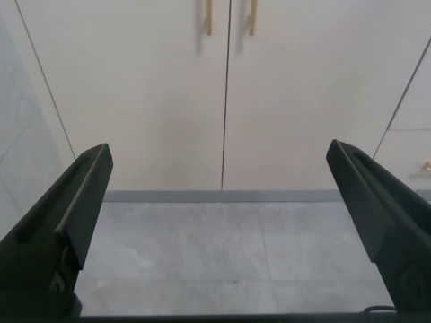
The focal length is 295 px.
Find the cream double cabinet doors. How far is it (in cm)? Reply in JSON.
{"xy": [181, 90], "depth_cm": 67.2}
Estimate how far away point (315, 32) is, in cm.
57.9
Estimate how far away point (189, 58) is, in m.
0.622
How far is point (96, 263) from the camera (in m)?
0.856
